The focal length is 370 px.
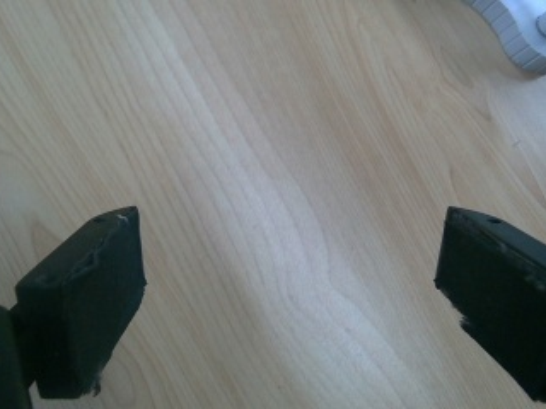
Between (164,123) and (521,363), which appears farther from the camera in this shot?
(164,123)

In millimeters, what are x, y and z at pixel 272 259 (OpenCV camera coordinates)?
(-1, 31, 207)

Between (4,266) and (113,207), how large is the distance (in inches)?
2.31

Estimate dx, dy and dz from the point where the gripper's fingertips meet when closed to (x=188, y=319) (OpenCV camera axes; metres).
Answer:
(-0.048, 0.053, 0.078)

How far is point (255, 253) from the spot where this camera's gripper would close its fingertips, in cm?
9.6

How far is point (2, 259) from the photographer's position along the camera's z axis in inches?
6.95

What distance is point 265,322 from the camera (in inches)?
7.85

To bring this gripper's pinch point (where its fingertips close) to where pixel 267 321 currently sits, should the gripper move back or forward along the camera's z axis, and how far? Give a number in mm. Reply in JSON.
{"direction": "forward", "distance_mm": 87}

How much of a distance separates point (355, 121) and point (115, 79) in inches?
5.78

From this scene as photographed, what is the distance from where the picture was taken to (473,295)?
8.5 cm

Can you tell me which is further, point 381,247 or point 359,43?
point 359,43

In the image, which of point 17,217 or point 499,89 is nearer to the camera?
point 17,217

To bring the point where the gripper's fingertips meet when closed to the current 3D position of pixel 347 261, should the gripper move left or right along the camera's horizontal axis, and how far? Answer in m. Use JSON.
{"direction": "right", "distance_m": 0.039}

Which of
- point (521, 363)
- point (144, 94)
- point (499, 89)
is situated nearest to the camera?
point (521, 363)

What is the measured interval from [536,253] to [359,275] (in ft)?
0.483

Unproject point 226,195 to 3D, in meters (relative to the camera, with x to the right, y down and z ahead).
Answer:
(-0.027, -0.005, 0.209)

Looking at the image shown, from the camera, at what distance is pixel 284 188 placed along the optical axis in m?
0.217

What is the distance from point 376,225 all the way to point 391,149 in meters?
0.052

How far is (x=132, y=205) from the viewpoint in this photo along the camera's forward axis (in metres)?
0.196

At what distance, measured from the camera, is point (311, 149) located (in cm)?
22.6

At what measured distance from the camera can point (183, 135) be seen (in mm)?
210

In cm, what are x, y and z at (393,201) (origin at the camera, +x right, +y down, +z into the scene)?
(7.4, -0.2, 23.1)

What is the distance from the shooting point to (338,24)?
0.250m

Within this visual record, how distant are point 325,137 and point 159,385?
0.166 meters

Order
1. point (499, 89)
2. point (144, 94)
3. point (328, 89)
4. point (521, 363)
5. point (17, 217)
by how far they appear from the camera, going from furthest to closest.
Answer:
1. point (499, 89)
2. point (328, 89)
3. point (144, 94)
4. point (17, 217)
5. point (521, 363)

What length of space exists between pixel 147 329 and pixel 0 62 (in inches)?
6.53

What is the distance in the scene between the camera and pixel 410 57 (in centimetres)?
25.8
